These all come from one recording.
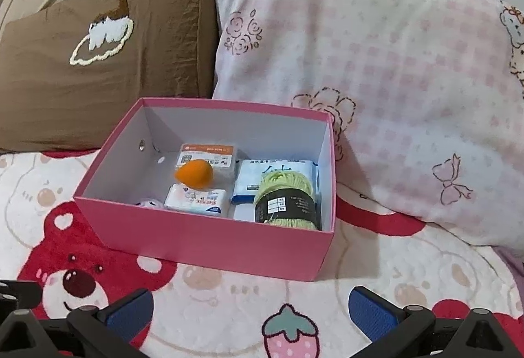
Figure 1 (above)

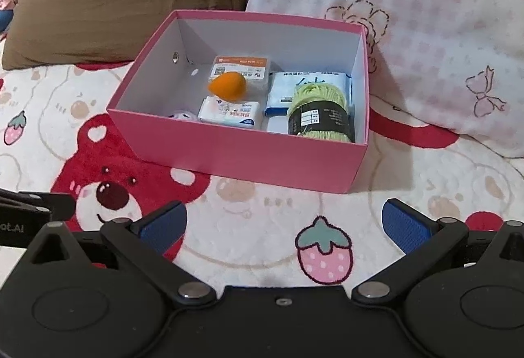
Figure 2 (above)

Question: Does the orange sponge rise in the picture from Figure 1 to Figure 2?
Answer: yes

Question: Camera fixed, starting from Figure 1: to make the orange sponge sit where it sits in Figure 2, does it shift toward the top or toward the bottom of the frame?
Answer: toward the top

